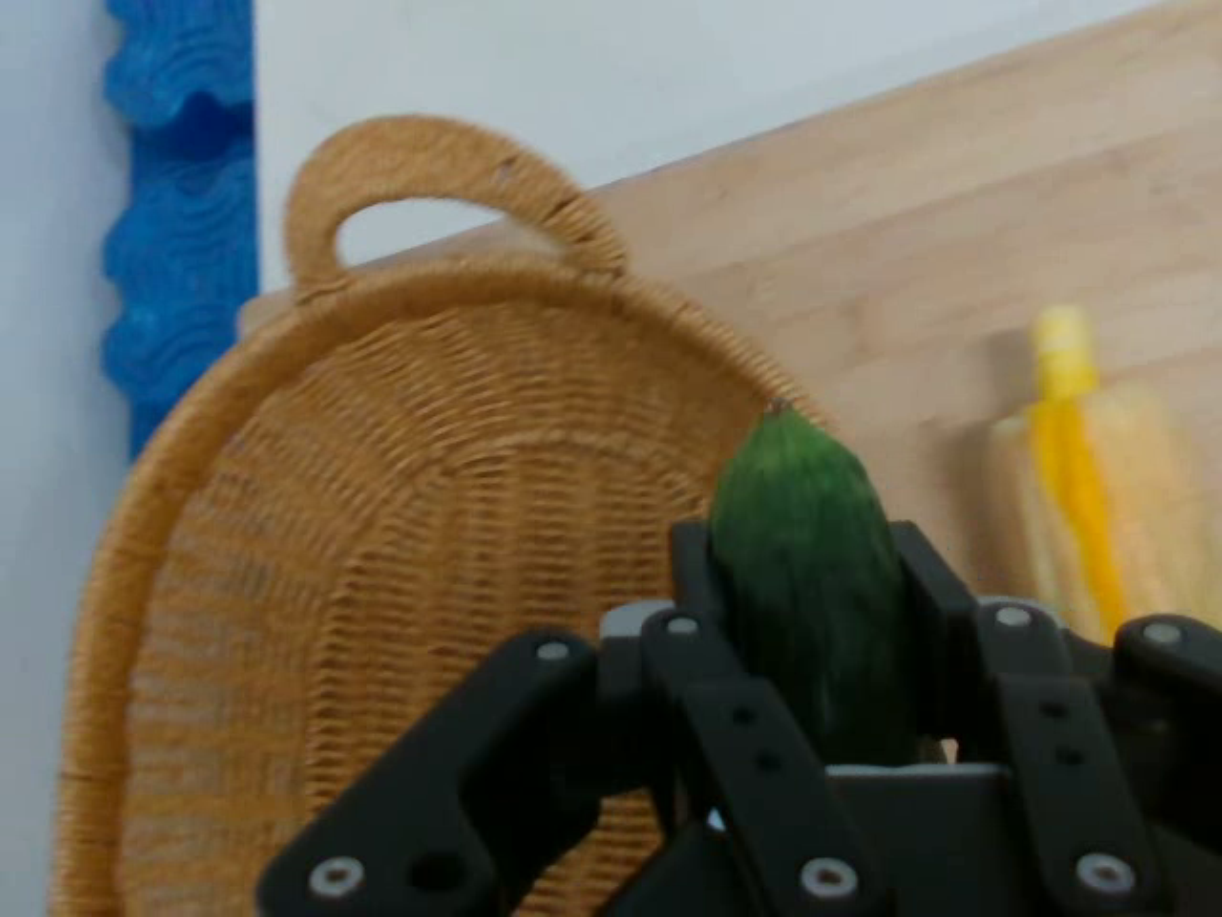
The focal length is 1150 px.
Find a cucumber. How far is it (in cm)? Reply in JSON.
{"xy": [799, 533], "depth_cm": 17.0}
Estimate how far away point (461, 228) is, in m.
0.45
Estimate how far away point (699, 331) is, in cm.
32.4
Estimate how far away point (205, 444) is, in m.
0.39
